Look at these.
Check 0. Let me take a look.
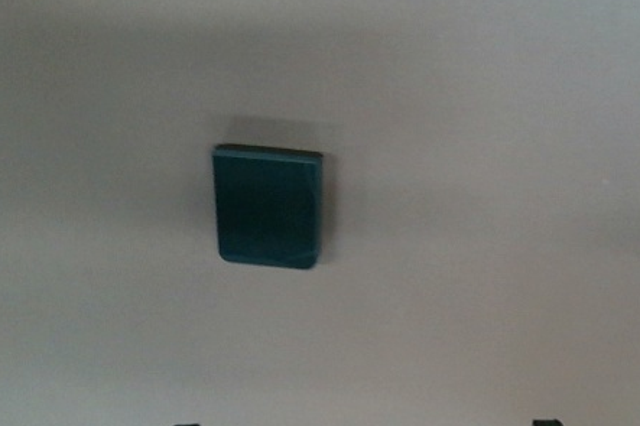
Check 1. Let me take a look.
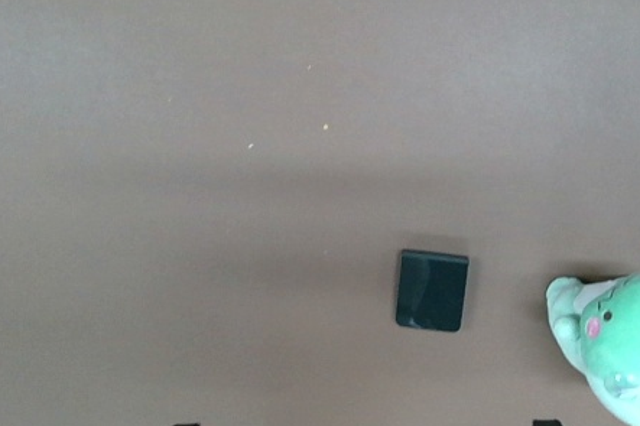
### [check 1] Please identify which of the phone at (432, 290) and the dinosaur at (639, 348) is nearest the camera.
The dinosaur.

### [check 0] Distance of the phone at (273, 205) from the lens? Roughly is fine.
37 cm.

